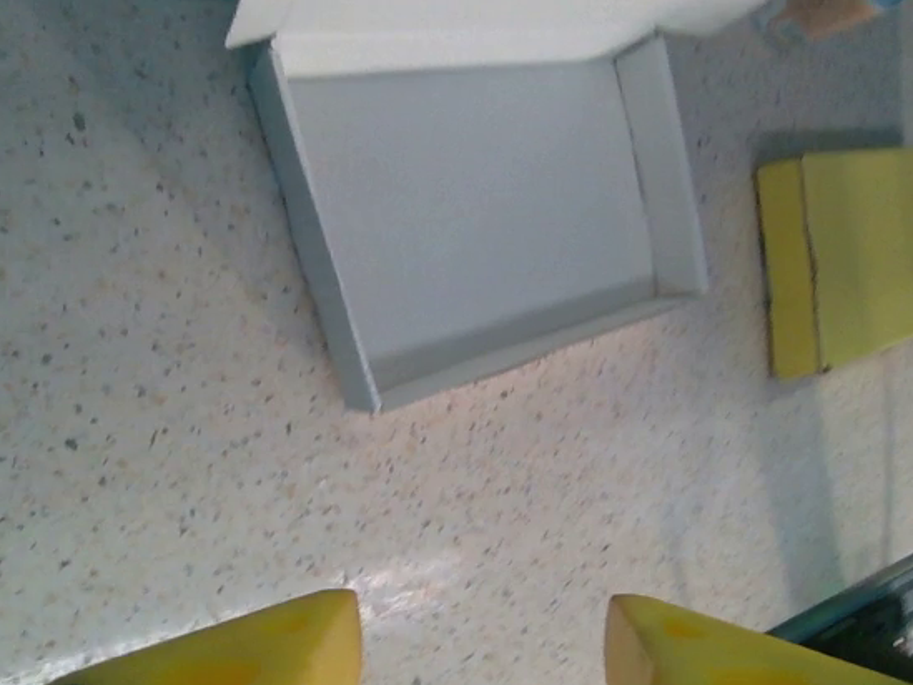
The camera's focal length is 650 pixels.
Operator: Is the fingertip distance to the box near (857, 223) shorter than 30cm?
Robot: no
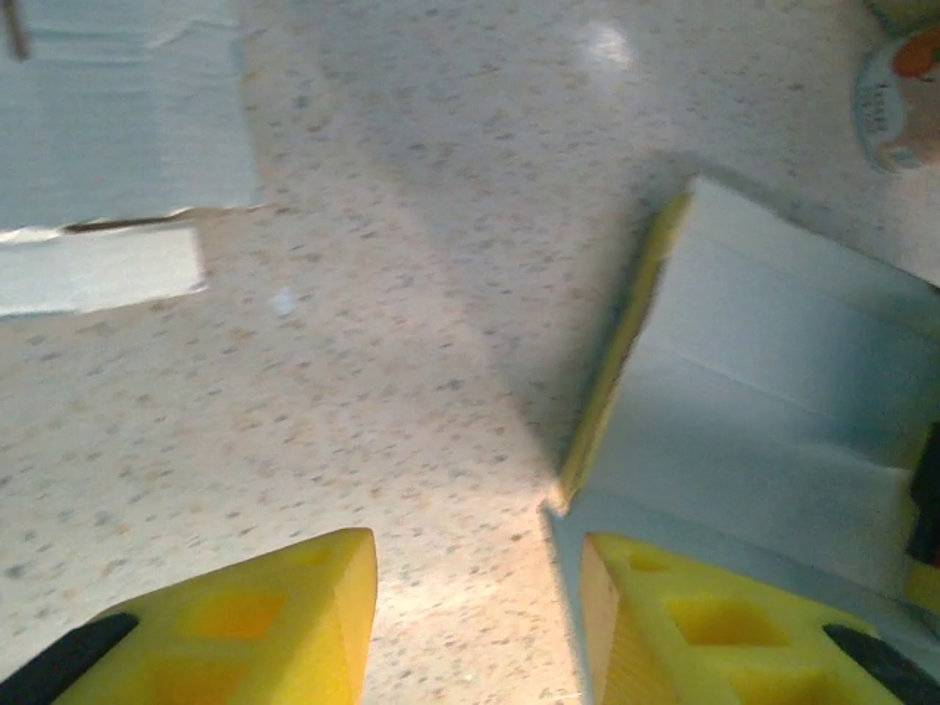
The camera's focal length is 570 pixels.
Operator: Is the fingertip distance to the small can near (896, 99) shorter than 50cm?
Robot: yes
